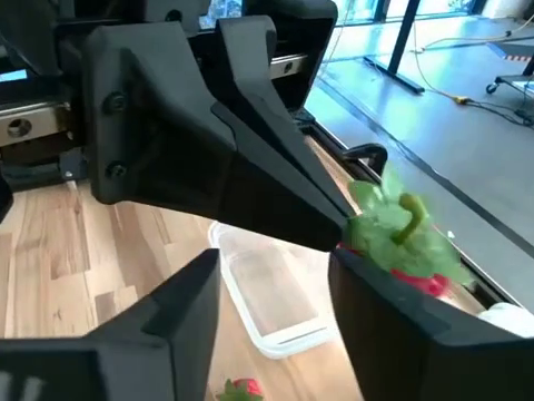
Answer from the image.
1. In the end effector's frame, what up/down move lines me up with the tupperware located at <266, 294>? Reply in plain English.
Move 7.4 inches down.
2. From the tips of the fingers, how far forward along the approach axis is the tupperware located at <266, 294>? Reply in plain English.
10.0 inches forward.
